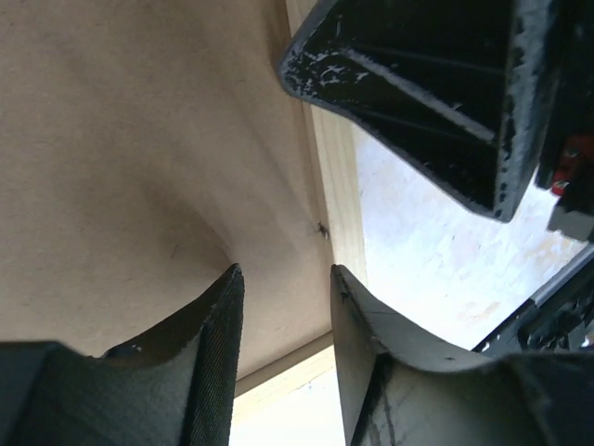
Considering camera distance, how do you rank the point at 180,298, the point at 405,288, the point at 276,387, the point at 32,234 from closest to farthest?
the point at 32,234 → the point at 180,298 → the point at 276,387 → the point at 405,288

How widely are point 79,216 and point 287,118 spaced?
76mm

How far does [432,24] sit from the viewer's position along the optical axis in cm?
8.0

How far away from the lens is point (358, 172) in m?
0.174

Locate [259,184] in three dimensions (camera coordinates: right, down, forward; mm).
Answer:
(-14, -14, 149)

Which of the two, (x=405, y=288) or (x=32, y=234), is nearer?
(x=32, y=234)

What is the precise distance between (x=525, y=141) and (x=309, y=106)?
84mm

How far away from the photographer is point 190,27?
4.60 inches

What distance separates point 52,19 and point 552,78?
0.374 ft

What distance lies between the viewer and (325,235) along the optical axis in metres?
0.174

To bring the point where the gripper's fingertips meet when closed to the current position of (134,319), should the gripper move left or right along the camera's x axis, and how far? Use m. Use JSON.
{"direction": "left", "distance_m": 0.056}

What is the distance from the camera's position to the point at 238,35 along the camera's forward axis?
0.406 ft

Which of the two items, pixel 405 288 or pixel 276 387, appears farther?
pixel 405 288

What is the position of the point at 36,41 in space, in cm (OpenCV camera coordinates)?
(-6.7, -4.7, 10.1)

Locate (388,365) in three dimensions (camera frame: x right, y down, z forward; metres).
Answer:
(0.015, 0.024, 0.067)

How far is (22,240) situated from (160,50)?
69 millimetres

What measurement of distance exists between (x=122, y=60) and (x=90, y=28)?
1.1 cm

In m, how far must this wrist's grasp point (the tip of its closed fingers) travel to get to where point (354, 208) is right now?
0.044

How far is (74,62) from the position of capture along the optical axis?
4.19 inches

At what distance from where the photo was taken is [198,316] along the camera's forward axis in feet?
0.307

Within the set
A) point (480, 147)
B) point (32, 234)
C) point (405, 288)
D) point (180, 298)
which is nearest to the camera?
point (480, 147)

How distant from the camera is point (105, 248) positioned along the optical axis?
0.425 feet

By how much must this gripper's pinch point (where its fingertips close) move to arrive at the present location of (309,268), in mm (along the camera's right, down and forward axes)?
(9, 1, 28)

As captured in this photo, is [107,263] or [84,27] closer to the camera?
[84,27]

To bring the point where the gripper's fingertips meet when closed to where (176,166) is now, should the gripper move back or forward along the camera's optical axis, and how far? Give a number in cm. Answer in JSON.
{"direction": "back", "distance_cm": 1.8}

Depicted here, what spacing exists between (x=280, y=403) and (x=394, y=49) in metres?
0.182

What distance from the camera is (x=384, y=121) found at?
11.1 centimetres
